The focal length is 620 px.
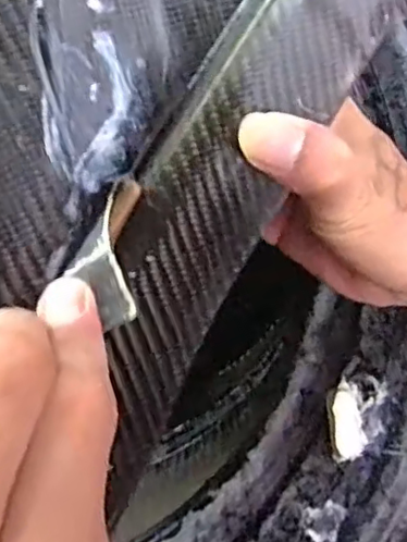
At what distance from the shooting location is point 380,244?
233 mm

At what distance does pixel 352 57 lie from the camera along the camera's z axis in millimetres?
199

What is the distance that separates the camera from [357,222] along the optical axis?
0.227 m

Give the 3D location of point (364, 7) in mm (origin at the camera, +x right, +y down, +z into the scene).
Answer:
(54, -89, 195)

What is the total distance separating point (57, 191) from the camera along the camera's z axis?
0.664 feet

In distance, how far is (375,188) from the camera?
0.750 feet

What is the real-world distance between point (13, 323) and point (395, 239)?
0.453 ft

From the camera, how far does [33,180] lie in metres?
0.201

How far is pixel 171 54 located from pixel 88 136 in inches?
1.58

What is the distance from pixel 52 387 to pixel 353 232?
0.119m

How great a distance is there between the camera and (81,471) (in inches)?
6.27

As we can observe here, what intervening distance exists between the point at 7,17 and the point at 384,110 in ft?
0.699

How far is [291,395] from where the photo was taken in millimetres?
378

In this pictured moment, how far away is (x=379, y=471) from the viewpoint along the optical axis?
344 mm

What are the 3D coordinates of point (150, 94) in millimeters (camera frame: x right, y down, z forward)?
(-18, -60, 212)

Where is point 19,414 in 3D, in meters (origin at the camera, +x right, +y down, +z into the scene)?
(-0.036, 0.027, 0.149)
